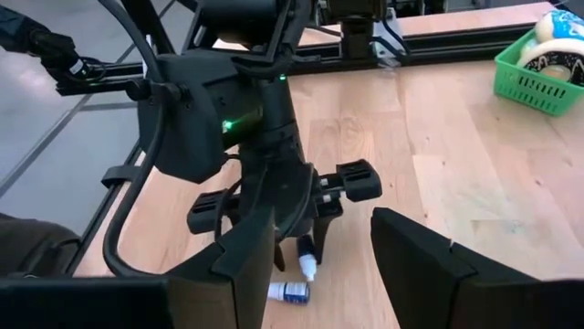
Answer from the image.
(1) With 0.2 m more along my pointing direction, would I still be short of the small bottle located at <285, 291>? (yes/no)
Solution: no
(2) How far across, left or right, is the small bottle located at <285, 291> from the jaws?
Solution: 0.02 m left
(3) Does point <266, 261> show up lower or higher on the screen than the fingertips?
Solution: lower
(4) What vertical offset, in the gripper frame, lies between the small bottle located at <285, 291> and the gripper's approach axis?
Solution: 0.16 m down
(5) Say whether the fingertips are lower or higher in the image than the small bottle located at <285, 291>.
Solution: higher
